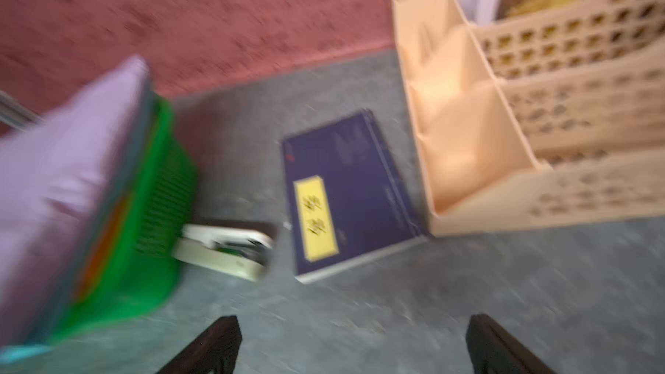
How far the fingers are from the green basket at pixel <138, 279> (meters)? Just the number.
0.23
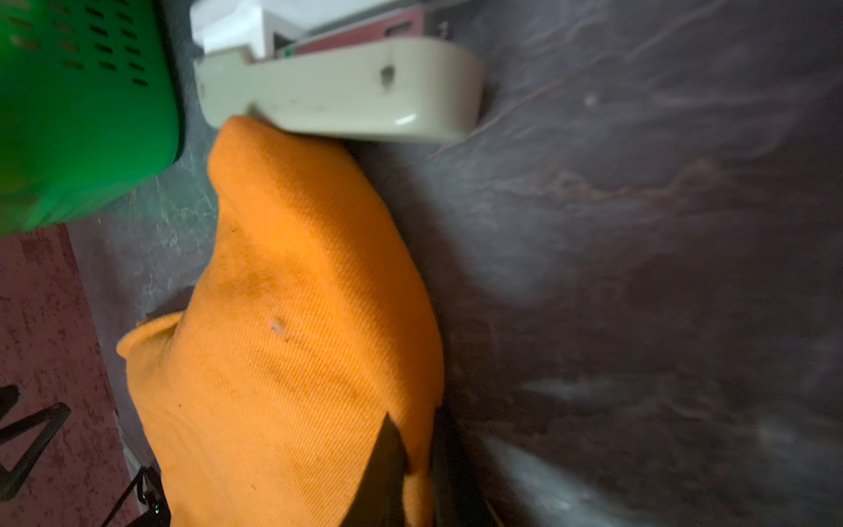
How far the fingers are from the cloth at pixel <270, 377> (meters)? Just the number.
0.06
